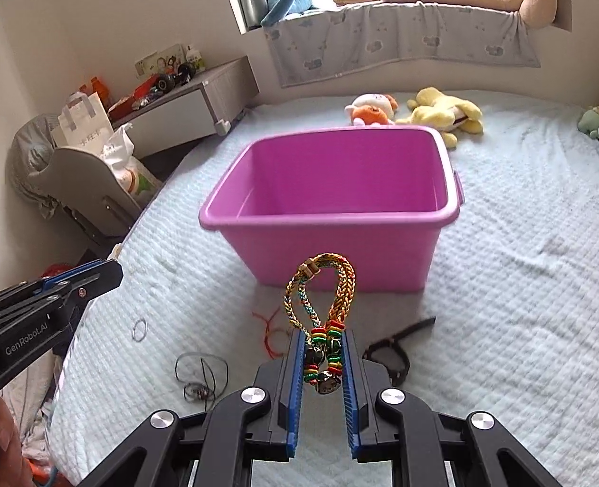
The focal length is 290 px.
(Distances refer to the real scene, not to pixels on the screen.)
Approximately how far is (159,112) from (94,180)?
336mm

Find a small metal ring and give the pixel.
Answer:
[140,329]

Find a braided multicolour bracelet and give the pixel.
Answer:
(322,296)

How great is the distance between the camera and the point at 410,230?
32.5cm

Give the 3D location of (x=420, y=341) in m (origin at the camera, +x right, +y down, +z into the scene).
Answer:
(0.176, 0.142, 0.385)

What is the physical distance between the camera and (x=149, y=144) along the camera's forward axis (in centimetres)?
103.5

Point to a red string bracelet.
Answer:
(270, 331)

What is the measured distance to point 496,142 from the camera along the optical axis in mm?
694

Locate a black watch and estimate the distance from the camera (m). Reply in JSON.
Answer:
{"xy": [391, 353], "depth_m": 0.382}

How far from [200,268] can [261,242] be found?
0.263m

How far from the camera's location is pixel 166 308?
1.839 feet

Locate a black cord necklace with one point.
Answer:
(198, 374)

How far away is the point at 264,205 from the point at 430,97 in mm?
702

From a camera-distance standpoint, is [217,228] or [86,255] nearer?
[217,228]

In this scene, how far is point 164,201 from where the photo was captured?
33.89 inches

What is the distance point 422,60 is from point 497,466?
4.312 feet

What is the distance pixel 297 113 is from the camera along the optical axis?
1082 millimetres

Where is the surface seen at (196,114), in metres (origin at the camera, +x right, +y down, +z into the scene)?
(-0.366, -0.459, 0.919)

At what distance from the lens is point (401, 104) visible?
3.158 ft

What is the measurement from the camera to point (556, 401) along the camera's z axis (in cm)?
24.5

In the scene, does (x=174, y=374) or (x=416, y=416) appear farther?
(x=174, y=374)

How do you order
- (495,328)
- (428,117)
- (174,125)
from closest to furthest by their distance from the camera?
(495,328)
(428,117)
(174,125)
